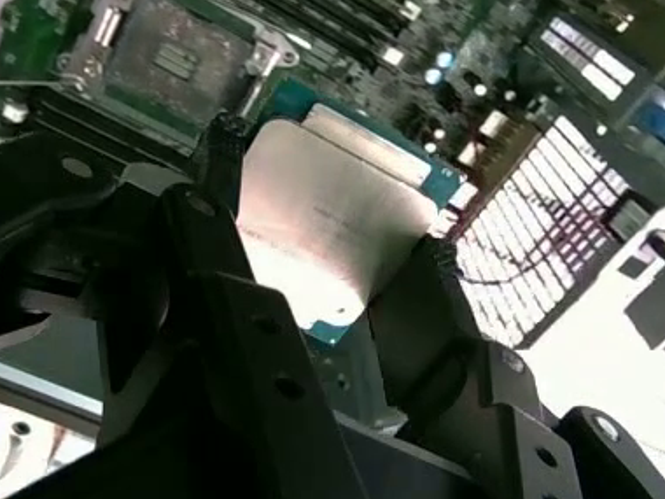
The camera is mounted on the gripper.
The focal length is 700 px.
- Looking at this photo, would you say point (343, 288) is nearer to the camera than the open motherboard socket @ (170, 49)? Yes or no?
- Yes
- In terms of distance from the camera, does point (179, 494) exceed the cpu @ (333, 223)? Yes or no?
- No
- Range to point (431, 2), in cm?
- I'd estimate 33.2 cm.
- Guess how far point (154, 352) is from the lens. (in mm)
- About 93 mm from the camera.
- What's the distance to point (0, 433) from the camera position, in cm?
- 42.3 cm, roughly.
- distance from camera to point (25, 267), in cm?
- Around 9.5 cm.
